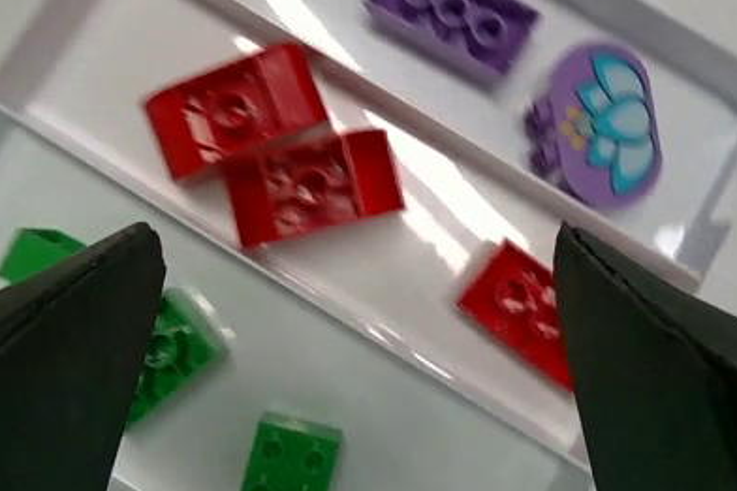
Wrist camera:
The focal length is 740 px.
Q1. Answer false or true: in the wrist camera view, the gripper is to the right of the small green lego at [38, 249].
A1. true

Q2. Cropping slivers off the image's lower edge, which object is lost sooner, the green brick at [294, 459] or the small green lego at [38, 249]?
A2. the green brick

